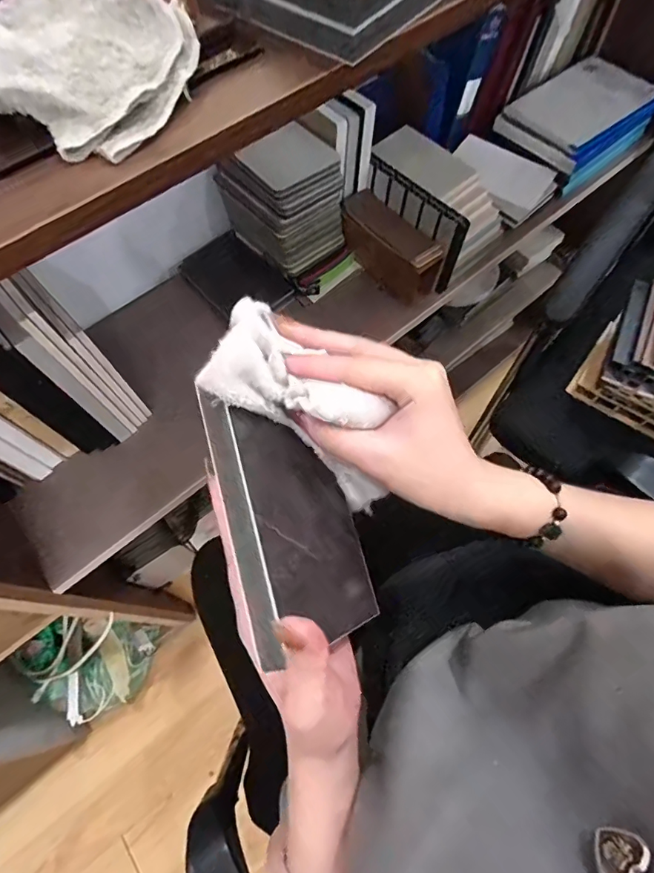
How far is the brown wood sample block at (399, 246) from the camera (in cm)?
65.3
